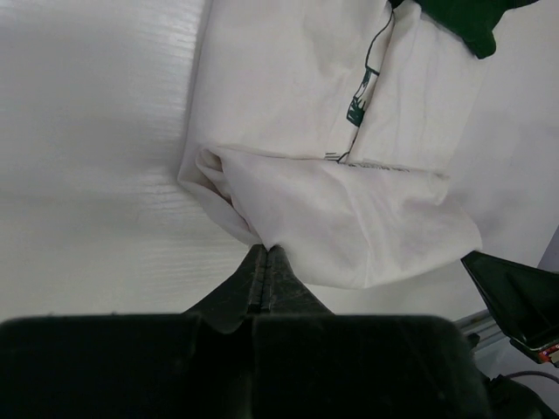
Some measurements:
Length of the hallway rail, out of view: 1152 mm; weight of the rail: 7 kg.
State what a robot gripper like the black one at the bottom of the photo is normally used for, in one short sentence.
It is normally used to grasp and move objects.
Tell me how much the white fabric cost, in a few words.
Can't tell from the photo.
Depth estimate for the spot at pixel [377, 135], please.
Approximately 10.2in.
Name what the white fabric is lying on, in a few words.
A pale, smooth surface.
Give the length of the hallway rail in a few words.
1152 mm
